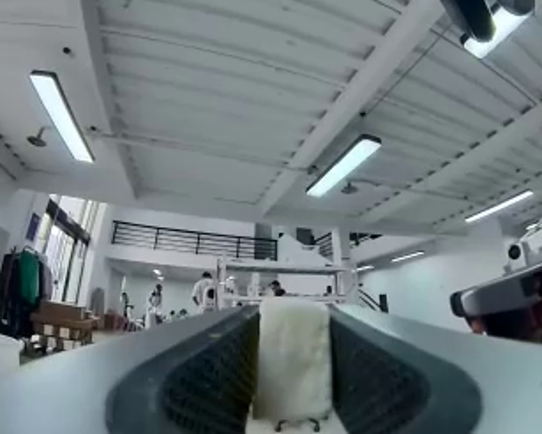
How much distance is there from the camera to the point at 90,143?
2.675 metres

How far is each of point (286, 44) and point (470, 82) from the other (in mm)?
1612

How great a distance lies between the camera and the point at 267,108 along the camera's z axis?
2.208 metres

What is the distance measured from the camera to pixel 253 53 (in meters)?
1.661

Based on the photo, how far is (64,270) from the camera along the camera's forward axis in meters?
5.741

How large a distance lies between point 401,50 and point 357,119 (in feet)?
3.063

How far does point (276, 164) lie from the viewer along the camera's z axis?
2950 mm

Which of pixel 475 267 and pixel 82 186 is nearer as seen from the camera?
pixel 82 186

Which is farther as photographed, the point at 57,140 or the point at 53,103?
the point at 57,140

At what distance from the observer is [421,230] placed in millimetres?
5251

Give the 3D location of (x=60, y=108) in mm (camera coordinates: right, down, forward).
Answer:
(-1589, -760, 1612)

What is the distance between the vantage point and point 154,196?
3.879 m

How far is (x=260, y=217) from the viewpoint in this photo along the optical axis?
4.347 m

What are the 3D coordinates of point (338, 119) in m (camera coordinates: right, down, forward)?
(0.559, -0.810, 2.079)

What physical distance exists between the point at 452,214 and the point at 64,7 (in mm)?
6395

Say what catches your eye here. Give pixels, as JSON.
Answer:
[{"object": "food", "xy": [295, 359]}]

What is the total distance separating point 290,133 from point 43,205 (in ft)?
15.561
